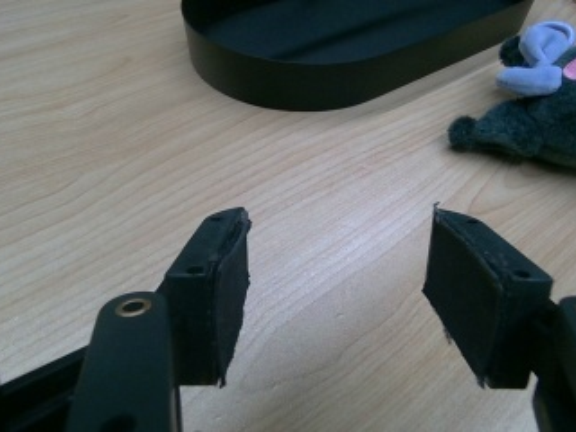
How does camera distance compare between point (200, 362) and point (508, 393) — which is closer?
point (200, 362)

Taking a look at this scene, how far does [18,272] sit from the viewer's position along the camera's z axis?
0.520ft

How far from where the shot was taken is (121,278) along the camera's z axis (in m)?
0.16

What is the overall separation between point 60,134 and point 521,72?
0.24 metres

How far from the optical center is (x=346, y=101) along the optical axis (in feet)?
0.76

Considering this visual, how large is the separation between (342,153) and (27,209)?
0.500 feet

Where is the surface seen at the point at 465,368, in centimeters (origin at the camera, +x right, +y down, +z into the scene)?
(6.3, 5.4, 13.6)

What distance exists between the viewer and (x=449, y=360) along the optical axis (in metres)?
0.14

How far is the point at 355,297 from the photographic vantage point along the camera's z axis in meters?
0.15

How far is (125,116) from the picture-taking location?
0.734 ft

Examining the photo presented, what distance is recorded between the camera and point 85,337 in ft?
0.47

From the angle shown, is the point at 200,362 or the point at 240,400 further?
the point at 240,400

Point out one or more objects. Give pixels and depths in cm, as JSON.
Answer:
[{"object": "black oval tray", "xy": [351, 76], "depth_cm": 21.9}]

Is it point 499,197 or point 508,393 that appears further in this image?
point 499,197

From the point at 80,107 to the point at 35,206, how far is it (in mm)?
76

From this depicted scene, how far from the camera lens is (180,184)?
0.627 ft

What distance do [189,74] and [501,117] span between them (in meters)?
0.18

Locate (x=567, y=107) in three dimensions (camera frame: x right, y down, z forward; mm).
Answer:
(132, -51, 178)
